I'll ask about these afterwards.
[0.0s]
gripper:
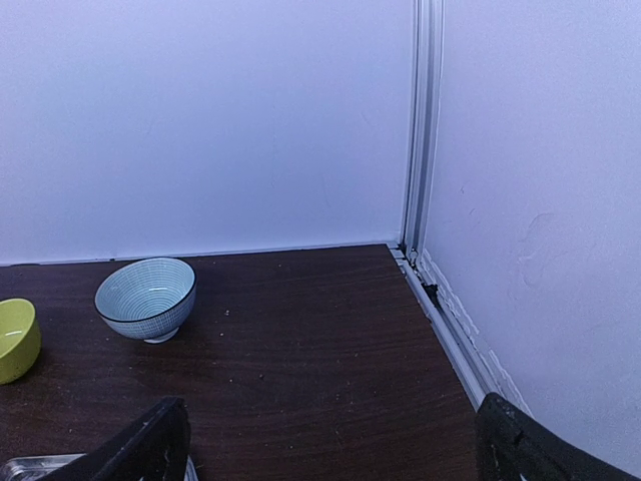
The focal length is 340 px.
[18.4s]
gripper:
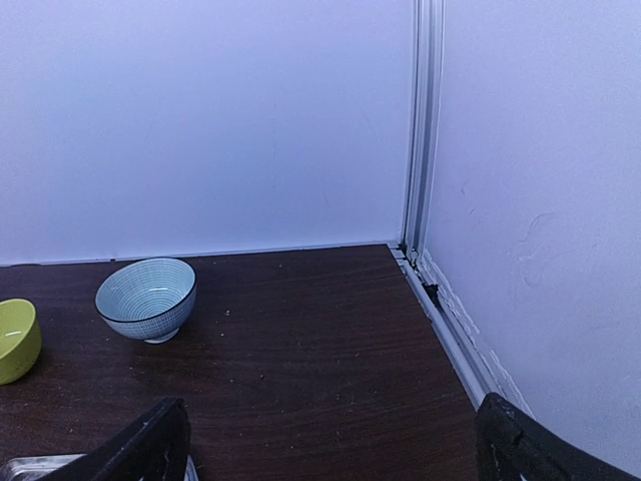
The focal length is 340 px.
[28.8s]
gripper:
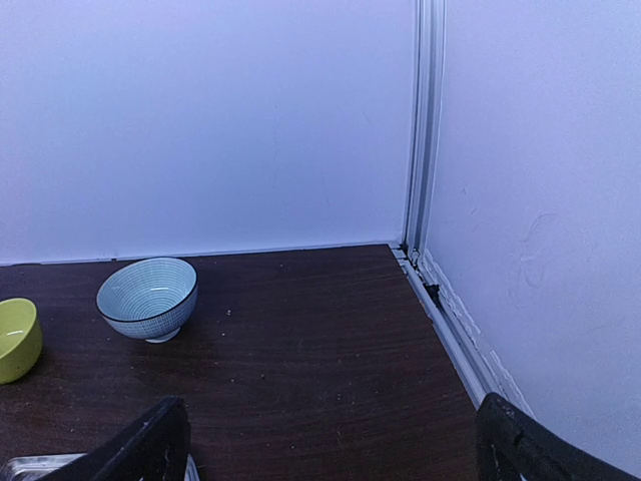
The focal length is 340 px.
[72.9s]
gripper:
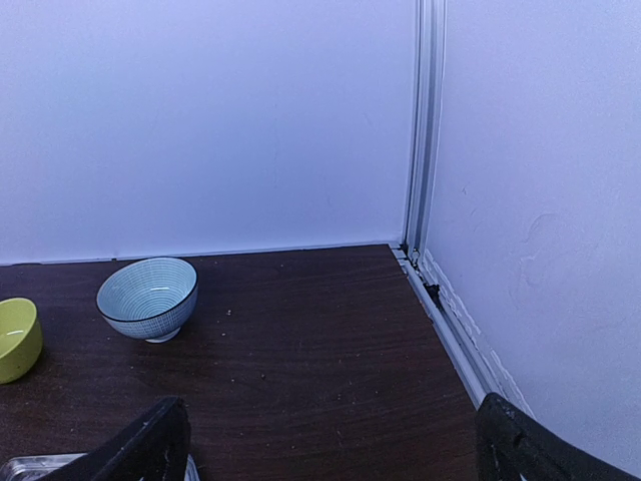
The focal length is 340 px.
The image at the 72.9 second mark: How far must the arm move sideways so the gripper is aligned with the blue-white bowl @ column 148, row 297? 20.2 cm left.
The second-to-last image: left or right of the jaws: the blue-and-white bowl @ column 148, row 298 Left.
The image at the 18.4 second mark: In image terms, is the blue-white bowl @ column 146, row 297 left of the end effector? Yep.
